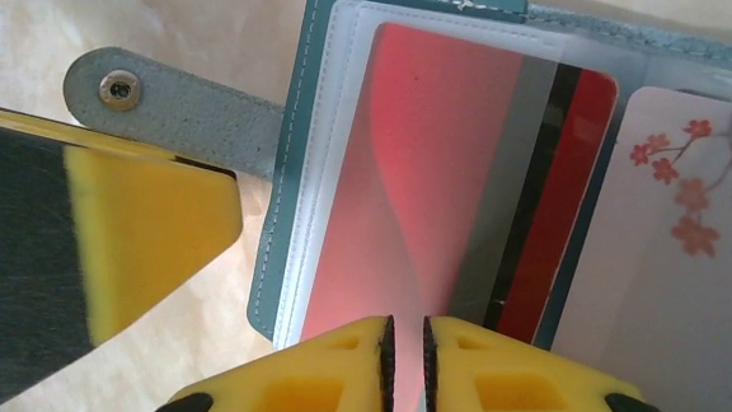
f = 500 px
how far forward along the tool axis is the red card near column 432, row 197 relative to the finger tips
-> 1.8 cm
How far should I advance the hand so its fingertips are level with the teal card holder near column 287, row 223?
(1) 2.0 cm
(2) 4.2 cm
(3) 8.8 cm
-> (2)
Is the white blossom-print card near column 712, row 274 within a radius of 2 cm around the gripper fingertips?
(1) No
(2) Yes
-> (1)
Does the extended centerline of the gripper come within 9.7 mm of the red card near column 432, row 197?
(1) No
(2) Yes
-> (1)
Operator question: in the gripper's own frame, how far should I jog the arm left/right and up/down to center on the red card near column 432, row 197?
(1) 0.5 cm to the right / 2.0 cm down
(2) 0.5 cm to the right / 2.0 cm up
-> (2)
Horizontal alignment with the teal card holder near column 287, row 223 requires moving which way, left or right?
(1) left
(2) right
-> (1)
